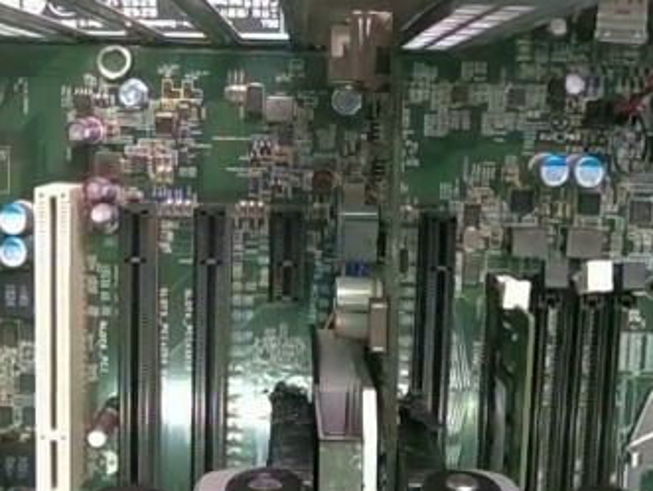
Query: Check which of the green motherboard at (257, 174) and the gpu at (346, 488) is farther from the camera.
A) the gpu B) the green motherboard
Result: B
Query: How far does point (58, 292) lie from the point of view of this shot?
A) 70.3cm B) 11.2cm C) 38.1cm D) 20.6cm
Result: D
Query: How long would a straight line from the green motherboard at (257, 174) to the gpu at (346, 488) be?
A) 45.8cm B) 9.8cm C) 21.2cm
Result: B
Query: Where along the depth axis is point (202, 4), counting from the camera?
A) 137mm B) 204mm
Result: A
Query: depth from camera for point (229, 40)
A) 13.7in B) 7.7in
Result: B
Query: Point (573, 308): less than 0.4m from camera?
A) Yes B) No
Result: A
